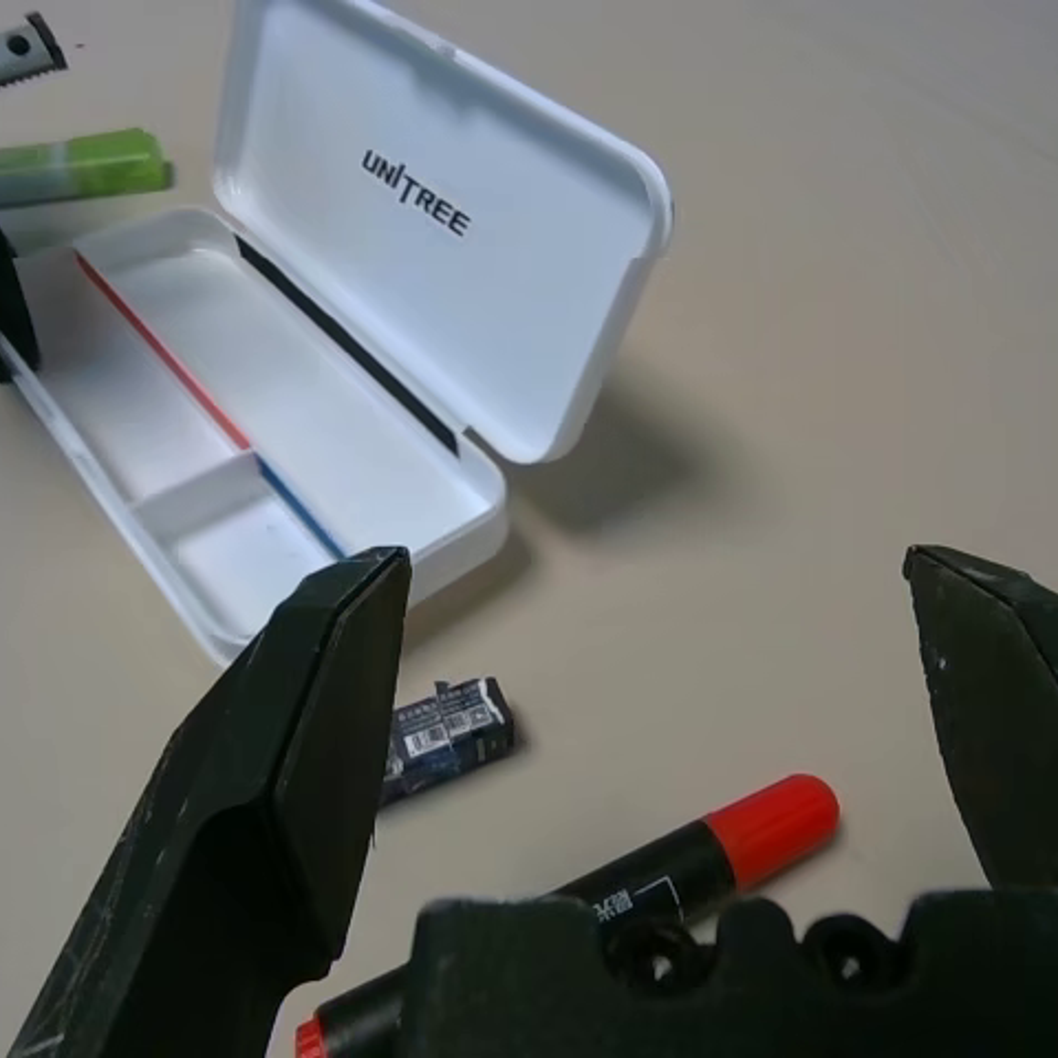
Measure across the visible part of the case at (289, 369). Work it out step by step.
True span ~ 16.8 cm
Edge pixels: (137, 550), (527, 89)
Span in the image = sqrt((527 - 137)**2 + (550 - 89)**2) = 604 px
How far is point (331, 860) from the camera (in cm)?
8.8
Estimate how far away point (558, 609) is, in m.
0.243
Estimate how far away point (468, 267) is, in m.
0.268
